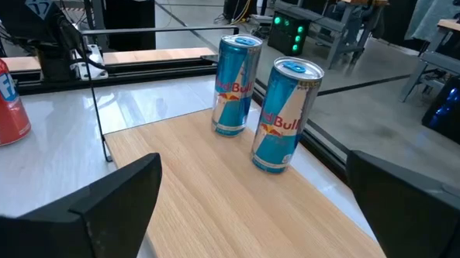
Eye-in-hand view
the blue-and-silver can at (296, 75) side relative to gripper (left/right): Right.
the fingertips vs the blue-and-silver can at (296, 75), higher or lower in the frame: Lower.
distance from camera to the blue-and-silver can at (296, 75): 25 centimetres.
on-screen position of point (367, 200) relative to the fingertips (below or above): Below.
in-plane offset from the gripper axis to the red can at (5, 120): Left: 32 centimetres; down: 6 centimetres.
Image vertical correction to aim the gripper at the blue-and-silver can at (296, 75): Up.
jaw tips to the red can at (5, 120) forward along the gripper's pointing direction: 22 centimetres.
